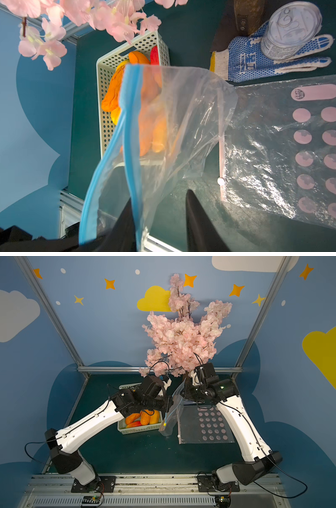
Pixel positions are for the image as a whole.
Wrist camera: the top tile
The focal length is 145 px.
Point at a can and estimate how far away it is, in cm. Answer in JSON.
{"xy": [290, 26], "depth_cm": 25.4}
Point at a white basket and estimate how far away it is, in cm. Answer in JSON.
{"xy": [106, 132], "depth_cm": 48.0}
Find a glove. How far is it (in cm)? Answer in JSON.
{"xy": [243, 64], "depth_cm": 33.5}
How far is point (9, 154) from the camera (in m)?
0.560
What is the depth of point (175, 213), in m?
0.413
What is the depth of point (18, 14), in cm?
13.4
